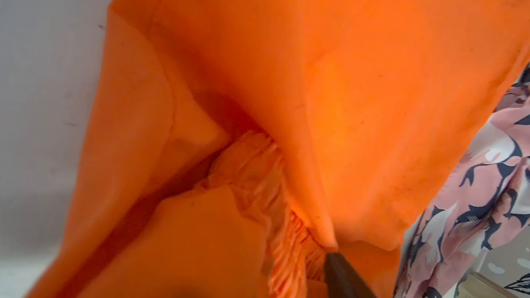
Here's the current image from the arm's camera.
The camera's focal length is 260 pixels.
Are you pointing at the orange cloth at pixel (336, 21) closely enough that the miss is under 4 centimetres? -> no
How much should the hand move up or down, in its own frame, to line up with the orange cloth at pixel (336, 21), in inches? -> It's 2.8 inches up in the gripper's frame.
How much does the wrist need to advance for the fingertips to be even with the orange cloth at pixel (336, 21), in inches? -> Estimated 2.9 inches.
